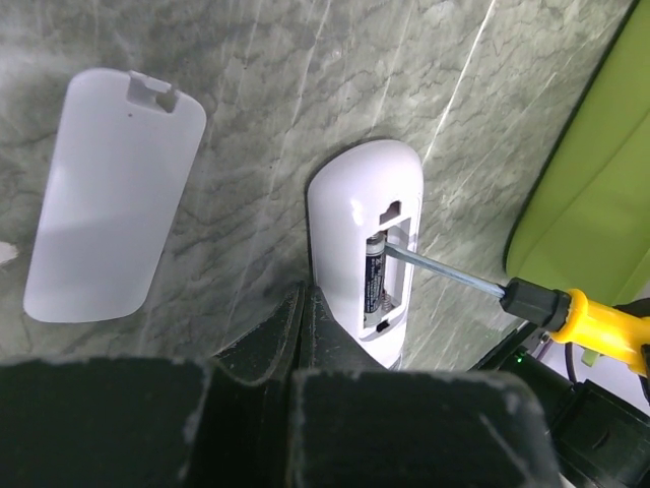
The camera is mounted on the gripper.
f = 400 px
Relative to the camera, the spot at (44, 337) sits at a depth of 10 centimetres.
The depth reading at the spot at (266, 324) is 10 centimetres.
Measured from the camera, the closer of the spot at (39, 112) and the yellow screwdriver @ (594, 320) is the spot at (39, 112).
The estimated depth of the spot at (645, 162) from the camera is 21 centimetres.
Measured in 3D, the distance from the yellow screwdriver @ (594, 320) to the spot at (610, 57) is 19 centimetres.
